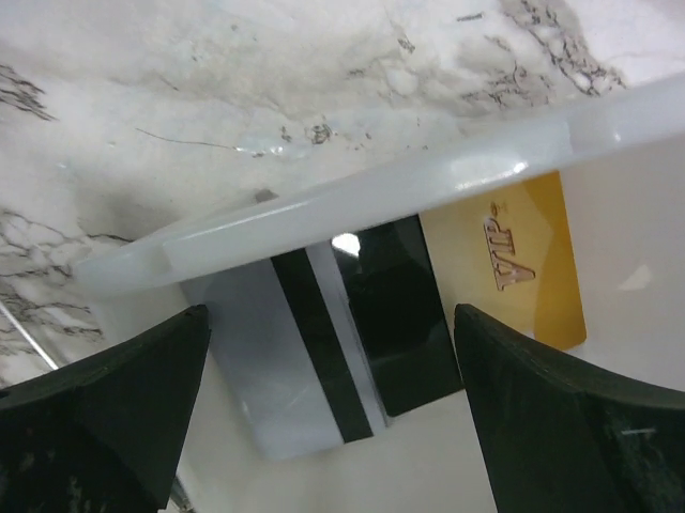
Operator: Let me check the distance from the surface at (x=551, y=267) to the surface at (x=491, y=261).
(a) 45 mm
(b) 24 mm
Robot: b
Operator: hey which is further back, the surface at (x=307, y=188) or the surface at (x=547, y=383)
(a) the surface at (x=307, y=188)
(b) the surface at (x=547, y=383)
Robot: a
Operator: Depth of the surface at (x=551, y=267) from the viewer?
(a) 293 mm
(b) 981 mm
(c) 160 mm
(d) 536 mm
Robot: c
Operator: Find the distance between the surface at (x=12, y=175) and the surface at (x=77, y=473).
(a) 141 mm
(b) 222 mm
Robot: a
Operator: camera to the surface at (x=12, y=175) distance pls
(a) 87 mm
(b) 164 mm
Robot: b
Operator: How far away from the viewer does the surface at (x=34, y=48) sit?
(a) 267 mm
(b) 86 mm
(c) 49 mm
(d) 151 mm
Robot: d
